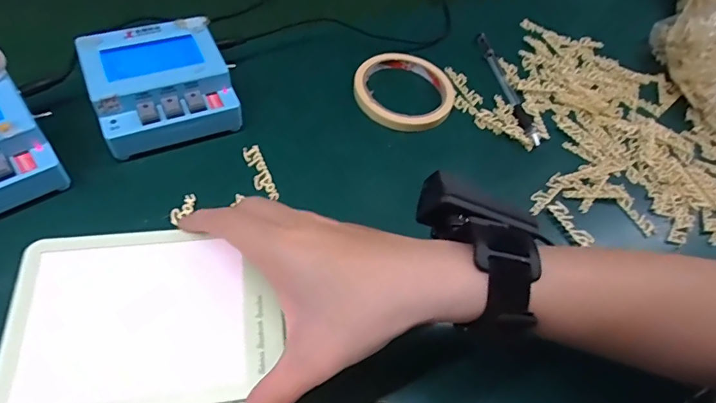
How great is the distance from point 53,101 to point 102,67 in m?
0.049

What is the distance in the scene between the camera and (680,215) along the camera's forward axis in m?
0.394

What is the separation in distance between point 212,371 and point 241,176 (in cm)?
16.7

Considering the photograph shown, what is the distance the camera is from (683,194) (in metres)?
0.402

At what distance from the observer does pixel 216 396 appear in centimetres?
22.5

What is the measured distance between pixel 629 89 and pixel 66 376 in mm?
545

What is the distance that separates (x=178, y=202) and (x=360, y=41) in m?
0.238

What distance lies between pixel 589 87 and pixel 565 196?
161 millimetres

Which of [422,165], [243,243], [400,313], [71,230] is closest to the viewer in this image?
[400,313]

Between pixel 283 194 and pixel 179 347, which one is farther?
pixel 283 194

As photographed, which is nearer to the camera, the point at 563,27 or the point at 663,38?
the point at 663,38

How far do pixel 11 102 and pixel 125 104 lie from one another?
71 millimetres

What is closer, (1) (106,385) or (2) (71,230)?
(1) (106,385)

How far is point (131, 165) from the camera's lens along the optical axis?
1.175ft

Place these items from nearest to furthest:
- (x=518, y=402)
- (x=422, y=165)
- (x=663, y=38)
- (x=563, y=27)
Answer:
(x=518, y=402) → (x=422, y=165) → (x=663, y=38) → (x=563, y=27)

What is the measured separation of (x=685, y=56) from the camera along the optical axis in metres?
0.481

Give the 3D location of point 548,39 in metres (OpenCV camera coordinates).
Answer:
(0.218, -0.185, 0.516)

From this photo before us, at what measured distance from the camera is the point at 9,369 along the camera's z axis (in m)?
0.216

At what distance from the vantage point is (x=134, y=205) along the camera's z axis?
1.120ft

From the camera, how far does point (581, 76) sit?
0.478 meters

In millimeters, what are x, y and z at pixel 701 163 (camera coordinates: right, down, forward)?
(325, -36, 427)

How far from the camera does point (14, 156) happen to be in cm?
31.0

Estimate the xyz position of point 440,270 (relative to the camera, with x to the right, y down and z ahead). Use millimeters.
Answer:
(39, 33, 217)
